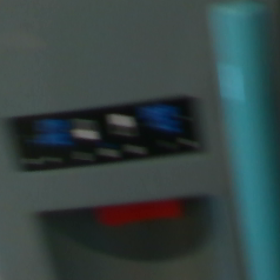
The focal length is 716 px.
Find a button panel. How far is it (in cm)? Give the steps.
Location: (107, 134)
Edges: (16, 146), (196, 123)
Apparent size = √((196 − 16)² + (146 − 123)²) = 181 px
Physical size ≈ 8.5 cm
Depth = focal length × physical size ÷ apparent size = 716 × 8.5 ÷ 181 = 33.6 cm
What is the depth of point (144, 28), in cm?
31.4
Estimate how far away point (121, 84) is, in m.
0.325
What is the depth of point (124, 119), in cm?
33.3
